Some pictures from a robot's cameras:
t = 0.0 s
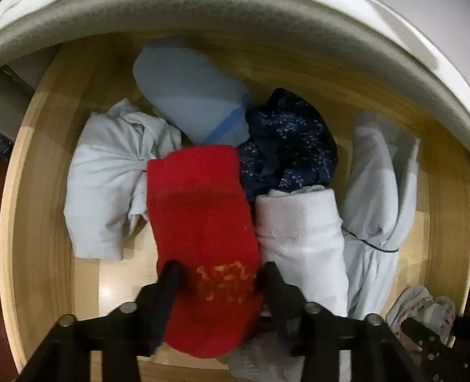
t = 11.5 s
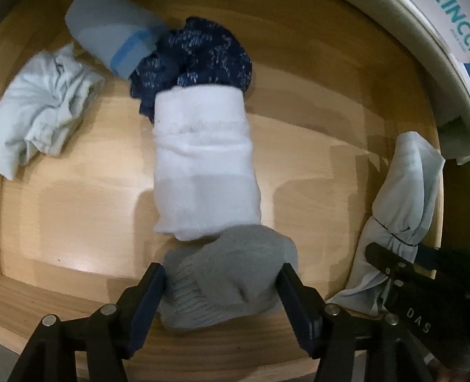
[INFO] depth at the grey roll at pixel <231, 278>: 3.9 in.
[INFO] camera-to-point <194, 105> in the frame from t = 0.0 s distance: 5.2 in.
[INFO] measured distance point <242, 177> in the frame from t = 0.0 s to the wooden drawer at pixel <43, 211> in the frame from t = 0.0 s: 5.5 in.
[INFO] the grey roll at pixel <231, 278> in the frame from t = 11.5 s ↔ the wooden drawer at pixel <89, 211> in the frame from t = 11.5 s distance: 4.2 in.
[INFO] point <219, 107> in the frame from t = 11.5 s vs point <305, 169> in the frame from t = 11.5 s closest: Point <219, 107> in the frame from t = 11.5 s.
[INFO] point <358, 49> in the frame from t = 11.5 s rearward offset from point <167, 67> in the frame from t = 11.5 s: 2.8 in.
